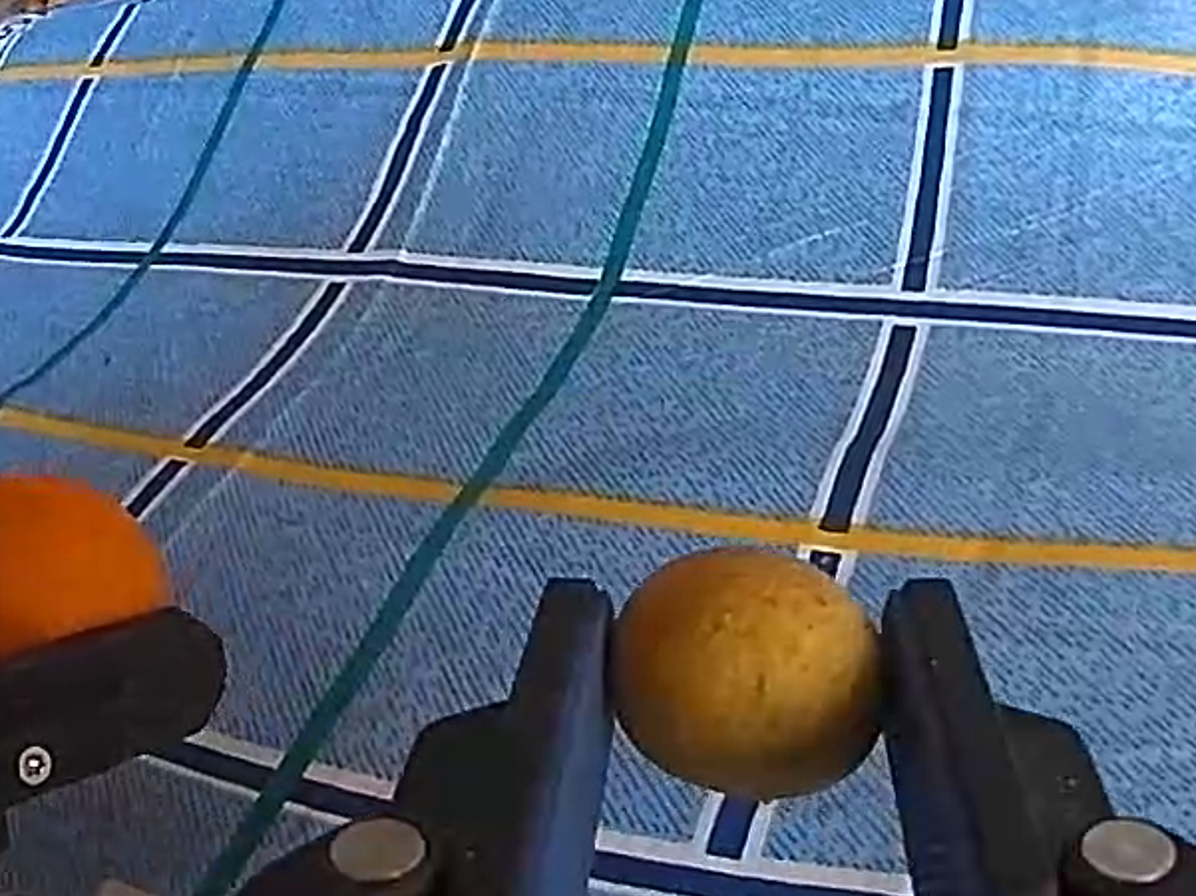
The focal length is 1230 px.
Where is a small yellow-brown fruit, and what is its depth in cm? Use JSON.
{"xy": [749, 668], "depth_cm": 10.6}
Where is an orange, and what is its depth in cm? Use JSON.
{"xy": [28, 568], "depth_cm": 14.5}
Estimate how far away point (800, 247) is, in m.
0.309
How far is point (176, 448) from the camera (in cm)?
27.3
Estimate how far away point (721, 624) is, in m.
0.109
